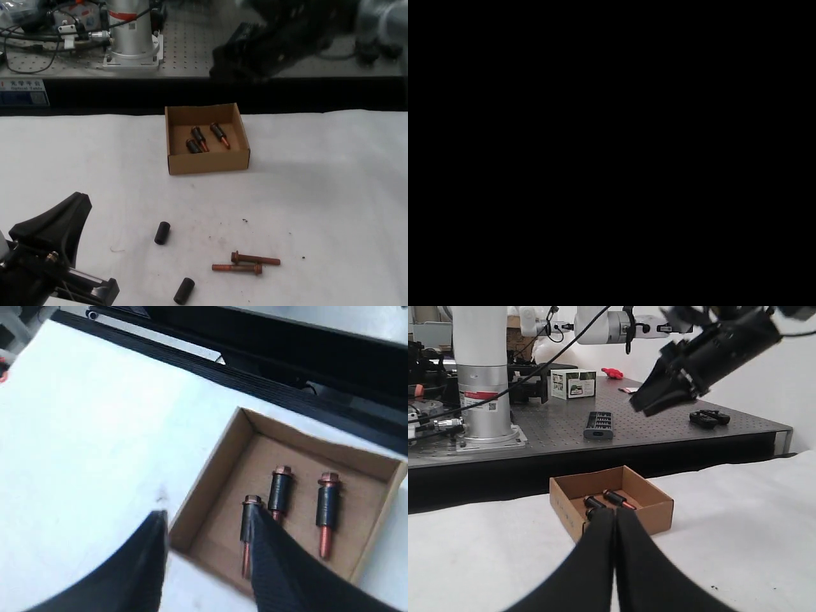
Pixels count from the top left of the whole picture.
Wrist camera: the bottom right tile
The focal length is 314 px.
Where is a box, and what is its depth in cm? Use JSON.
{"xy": [650, 517], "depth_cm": 44.7}
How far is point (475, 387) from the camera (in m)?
0.571
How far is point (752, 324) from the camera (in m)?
0.350
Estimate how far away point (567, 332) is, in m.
1.500
